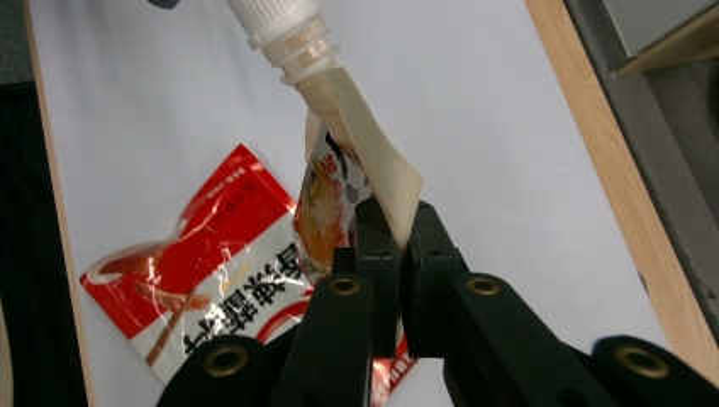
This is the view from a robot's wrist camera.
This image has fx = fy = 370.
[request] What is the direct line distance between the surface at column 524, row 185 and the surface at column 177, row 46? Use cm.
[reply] ~35.6 cm.
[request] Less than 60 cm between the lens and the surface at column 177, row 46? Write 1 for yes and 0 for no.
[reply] 1
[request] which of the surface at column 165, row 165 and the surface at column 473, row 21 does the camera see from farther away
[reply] The surface at column 473, row 21.
